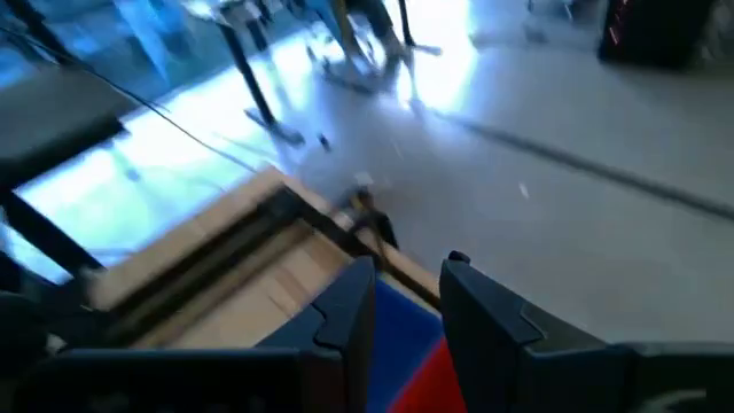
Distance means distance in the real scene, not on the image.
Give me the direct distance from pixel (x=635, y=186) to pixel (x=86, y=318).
Around 1.94 m.
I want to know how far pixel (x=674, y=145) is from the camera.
Around 1.77 m.
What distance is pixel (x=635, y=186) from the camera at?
Around 1.64 m.
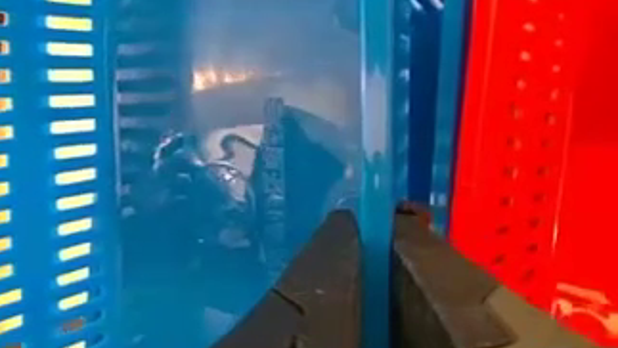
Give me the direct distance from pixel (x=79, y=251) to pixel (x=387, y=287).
Around 0.12 m.
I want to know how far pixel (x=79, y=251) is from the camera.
Around 0.18 m.
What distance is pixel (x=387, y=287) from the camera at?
Around 0.09 m.
